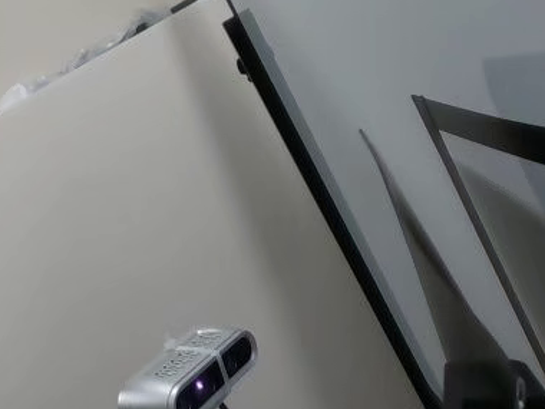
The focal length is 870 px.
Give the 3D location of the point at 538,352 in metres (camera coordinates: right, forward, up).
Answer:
(0.136, 0.444, -0.076)

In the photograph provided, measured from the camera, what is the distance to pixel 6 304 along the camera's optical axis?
1.089 meters

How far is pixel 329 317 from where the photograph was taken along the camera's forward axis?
1115 millimetres

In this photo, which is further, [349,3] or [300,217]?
[300,217]

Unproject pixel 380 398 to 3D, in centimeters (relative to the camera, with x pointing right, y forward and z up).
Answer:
(14.2, 112.9, -25.4)

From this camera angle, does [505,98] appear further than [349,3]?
No

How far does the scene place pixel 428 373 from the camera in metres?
0.958

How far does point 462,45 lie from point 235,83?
781mm

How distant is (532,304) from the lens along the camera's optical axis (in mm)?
407

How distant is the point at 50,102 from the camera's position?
3.536ft

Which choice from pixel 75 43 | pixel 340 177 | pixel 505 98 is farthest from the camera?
pixel 75 43

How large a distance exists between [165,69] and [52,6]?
22.3 cm

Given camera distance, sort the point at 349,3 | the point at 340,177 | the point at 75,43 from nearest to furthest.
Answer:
the point at 349,3, the point at 340,177, the point at 75,43

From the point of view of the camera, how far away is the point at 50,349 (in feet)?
3.594

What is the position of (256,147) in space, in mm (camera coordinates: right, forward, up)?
(-21, 1091, 72)

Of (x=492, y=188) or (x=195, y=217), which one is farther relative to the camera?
(x=195, y=217)

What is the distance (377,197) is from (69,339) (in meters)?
0.581

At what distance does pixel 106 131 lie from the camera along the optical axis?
1.082 m

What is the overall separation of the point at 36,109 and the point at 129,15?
0.685 ft

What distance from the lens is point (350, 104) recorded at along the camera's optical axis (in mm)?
571

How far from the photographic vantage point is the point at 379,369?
3.692 ft

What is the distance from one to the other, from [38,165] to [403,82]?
75.4 centimetres

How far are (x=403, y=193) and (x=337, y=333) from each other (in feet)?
1.922
